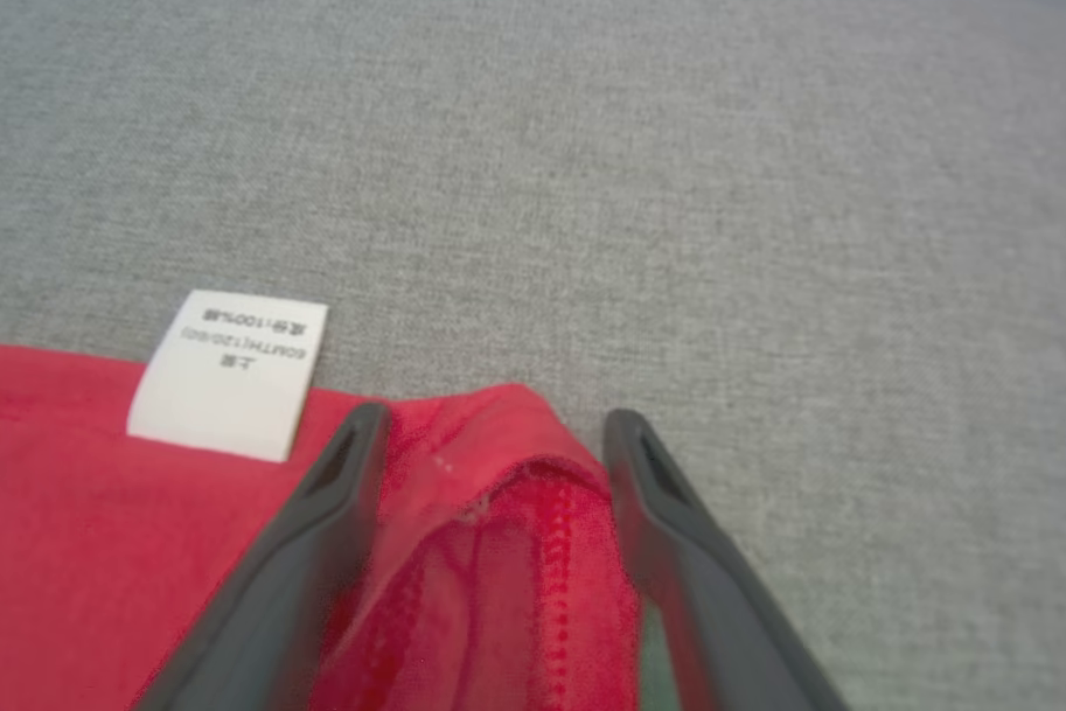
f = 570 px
Question: Jaw opening for the care label, in metres? No need to be exact. Number only.
Answer: 0.03

Question: Range to the care label, in metres? No need to be exact. Number only.
Answer: 0.10

